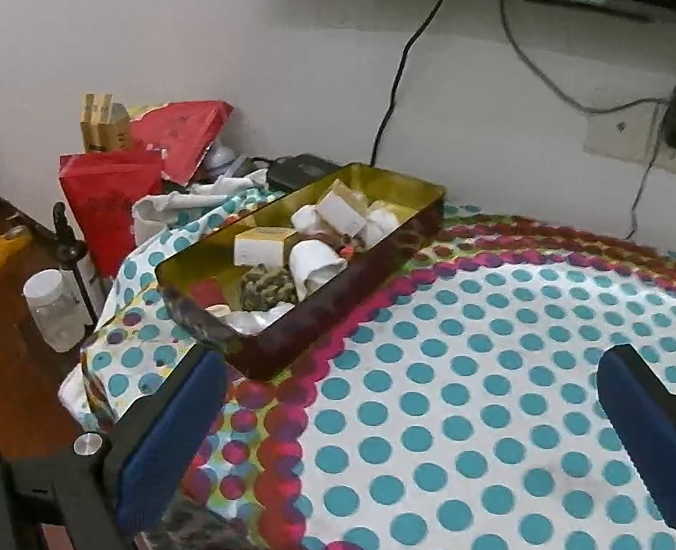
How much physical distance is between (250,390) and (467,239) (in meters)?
0.34

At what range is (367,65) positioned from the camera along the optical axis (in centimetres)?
59.2

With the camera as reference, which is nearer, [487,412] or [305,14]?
[487,412]

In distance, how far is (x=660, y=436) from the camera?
2.66 inches

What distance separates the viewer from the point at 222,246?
47.7 centimetres

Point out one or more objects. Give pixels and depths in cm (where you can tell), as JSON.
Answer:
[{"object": "gold-lined rectangular tin", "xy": [407, 193], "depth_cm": 58.2}, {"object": "clear jar", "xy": [52, 308]}, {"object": "dotted cloth", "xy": [486, 416], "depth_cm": 32.9}]

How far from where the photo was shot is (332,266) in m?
0.40

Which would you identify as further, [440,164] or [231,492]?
[440,164]

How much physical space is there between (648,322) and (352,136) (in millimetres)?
500

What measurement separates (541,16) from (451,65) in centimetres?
14.1

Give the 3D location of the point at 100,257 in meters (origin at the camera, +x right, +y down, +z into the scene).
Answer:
(-0.364, -0.016, 0.603)

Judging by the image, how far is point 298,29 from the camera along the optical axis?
61.3 cm

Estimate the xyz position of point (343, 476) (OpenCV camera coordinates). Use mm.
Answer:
(-1, 145, 295)

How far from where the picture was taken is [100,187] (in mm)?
560

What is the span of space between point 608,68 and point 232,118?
637 mm

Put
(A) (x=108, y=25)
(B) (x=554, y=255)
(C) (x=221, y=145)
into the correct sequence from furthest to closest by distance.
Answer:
(A) (x=108, y=25), (C) (x=221, y=145), (B) (x=554, y=255)

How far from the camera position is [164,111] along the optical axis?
750mm

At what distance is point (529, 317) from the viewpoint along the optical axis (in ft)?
1.38
